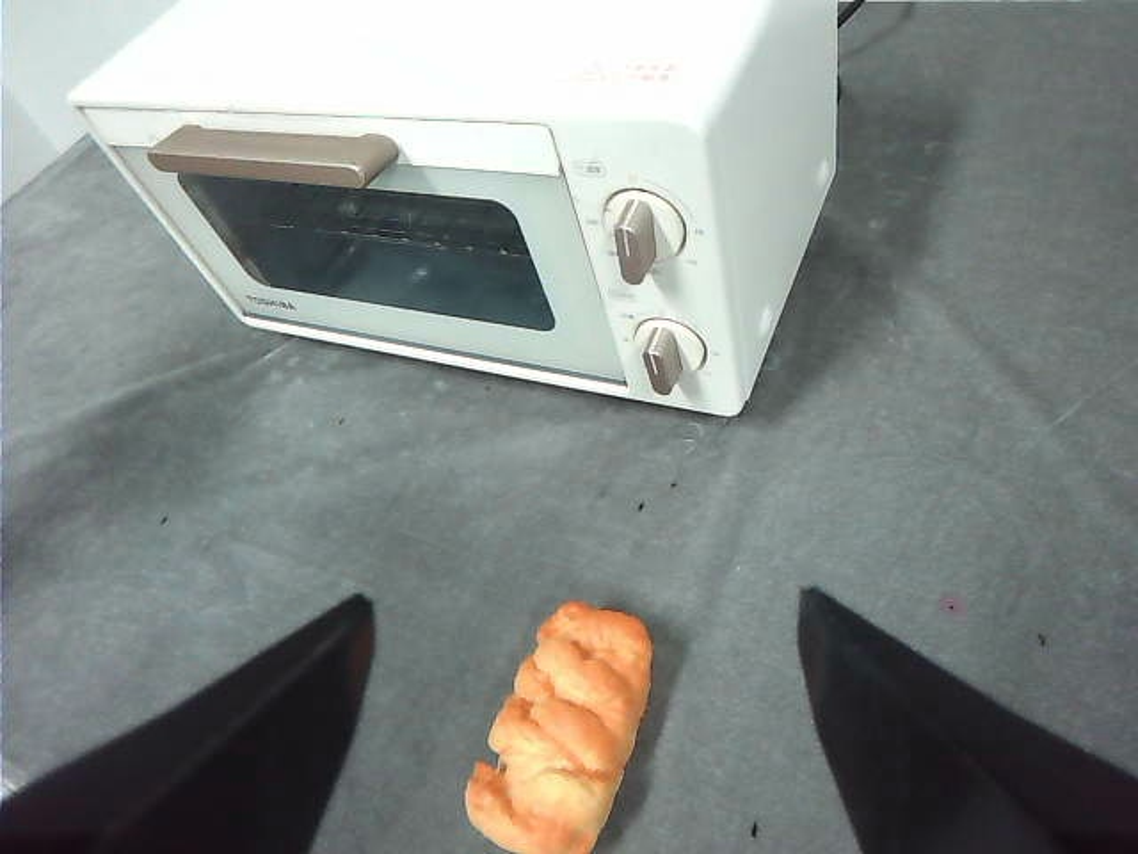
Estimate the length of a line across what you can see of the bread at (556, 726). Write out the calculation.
Physical size ~ 5.7 cm
Opposite edges: (504, 705), (630, 758)
Size in the image = sqrt((630 - 504)**2 + (758 - 705)**2) = 137 px
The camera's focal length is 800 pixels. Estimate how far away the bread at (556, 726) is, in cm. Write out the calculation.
Distance from the camera = focal length * physical size / size in the image = 800 * 5.7 / 137 = 33.3 cm
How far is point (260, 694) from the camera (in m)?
0.090
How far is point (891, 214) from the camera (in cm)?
51.4
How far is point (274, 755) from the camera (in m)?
0.091
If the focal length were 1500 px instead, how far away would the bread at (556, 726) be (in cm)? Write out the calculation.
Distance from the camera = focal length * physical size / size in the image = 1500 * 5.7 / 137 = 62.4 cm
